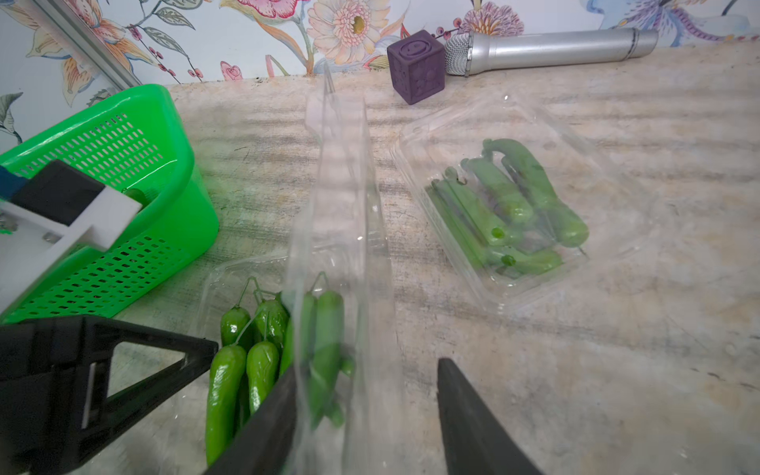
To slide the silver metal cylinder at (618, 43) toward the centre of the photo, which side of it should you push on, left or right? Right
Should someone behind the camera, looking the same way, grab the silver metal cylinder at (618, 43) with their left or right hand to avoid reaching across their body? Right
